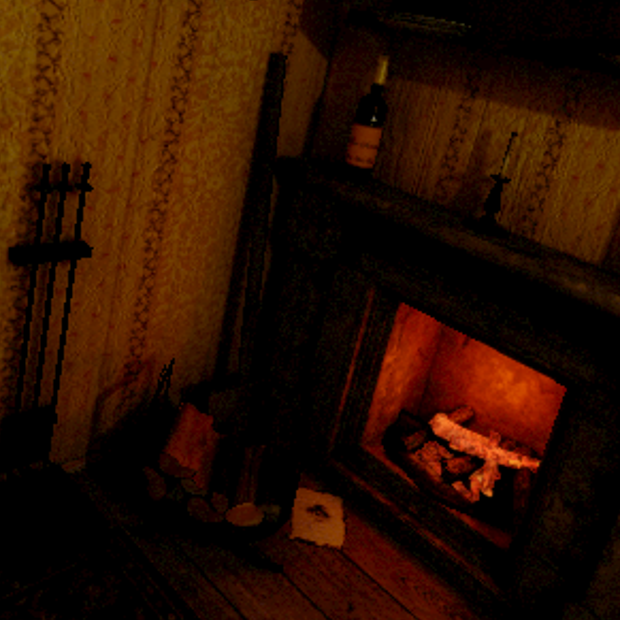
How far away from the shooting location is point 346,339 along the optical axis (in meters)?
2.77

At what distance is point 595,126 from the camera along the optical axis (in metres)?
2.08

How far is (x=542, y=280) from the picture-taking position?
2.05m

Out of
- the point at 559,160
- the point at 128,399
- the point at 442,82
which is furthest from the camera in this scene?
the point at 128,399

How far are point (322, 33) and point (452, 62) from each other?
546 mm

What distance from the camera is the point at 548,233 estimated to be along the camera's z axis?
2.23 m

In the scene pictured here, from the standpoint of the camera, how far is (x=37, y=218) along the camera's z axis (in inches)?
78.5

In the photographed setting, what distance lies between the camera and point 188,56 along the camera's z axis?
83.9 inches

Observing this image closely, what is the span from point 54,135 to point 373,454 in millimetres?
1799

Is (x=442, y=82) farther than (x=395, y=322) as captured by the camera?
No

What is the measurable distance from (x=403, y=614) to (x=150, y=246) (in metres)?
1.48

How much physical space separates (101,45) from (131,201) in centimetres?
54

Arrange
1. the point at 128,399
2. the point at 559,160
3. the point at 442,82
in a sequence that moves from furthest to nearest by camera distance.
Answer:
the point at 128,399
the point at 442,82
the point at 559,160

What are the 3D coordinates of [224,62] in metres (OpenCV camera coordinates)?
(-0.30, -0.87, 2.26)

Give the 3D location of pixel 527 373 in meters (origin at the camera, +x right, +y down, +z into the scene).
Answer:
(0.86, 0.23, 2.92)

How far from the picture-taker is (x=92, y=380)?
247 cm

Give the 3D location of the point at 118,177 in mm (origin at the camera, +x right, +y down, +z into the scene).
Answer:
(-634, -440, 2145)

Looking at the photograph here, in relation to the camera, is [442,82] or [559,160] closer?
[559,160]

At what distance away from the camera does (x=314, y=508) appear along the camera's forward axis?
9.15ft

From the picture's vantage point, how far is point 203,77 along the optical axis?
2.22 metres

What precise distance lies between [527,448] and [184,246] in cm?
157

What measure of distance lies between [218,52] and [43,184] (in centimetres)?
77
